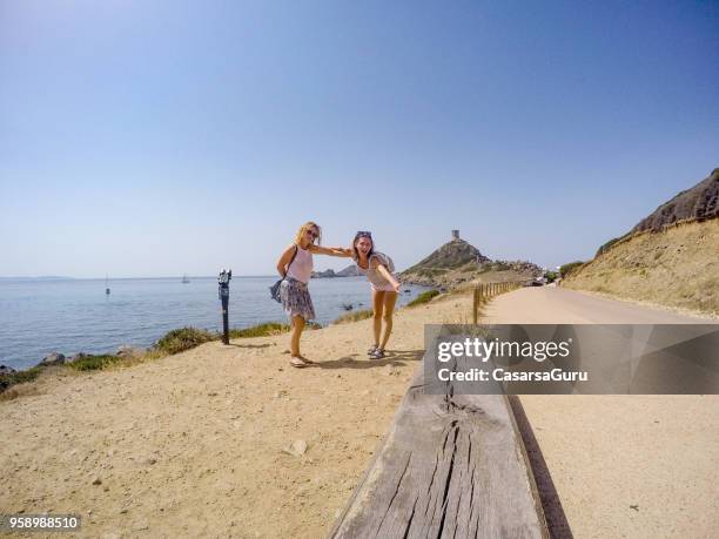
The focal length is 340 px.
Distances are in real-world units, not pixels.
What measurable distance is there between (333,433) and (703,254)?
19092mm

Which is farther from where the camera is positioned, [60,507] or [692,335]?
[692,335]

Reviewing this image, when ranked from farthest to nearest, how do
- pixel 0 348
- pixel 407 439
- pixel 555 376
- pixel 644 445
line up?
pixel 0 348 > pixel 555 376 > pixel 644 445 > pixel 407 439

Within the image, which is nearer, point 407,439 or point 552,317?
point 407,439

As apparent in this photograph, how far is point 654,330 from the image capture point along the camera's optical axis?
734cm

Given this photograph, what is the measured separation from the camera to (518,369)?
5.46m

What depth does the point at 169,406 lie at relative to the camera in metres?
4.42

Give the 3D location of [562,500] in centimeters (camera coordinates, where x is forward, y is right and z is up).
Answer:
(229, 137, -156)

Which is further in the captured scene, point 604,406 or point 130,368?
point 130,368

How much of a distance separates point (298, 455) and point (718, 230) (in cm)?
2117

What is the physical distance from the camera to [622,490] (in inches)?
93.7

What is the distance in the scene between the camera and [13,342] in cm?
1814

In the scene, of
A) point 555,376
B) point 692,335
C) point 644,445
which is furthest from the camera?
point 692,335

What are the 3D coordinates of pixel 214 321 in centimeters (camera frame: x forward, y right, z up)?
(2523, -1077, -384)

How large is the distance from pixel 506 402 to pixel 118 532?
2.86 metres

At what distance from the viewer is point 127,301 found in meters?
47.1

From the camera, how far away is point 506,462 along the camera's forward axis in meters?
1.76

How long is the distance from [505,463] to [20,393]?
7563mm

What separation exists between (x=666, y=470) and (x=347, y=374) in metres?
3.91

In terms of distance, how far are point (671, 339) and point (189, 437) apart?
824 centimetres

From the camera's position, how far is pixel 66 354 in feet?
48.3

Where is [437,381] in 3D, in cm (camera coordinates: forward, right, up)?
(299, 69, -98)

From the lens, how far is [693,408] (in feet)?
12.0
